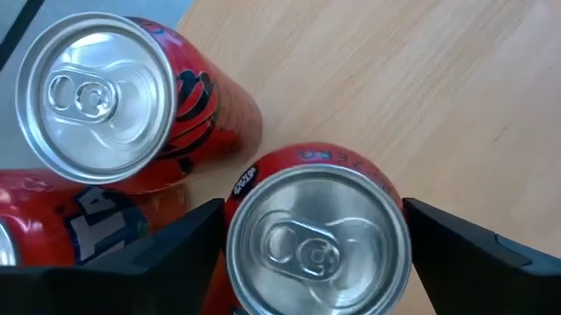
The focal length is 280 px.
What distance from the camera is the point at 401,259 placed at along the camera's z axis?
0.084 meters

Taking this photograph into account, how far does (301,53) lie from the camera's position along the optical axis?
0.201 metres

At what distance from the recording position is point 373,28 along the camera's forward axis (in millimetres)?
197

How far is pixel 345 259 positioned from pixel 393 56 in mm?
162

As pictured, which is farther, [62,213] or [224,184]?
[224,184]

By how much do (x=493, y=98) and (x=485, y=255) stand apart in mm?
172

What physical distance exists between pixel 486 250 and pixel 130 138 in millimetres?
101

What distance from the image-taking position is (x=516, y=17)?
0.188m

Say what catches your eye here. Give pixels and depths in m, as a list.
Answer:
- red can (316, 232): 0.085 m

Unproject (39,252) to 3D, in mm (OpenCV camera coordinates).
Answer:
(-88, 33, 101)

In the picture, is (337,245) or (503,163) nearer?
(337,245)

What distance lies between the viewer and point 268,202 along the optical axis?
86 mm

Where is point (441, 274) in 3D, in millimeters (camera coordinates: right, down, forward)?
(45, 33, 81)

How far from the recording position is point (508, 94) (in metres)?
0.191

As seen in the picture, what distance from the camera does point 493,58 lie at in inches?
7.50

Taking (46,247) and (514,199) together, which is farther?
(514,199)

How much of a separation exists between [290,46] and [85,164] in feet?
0.512

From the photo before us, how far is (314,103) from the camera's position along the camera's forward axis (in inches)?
7.94
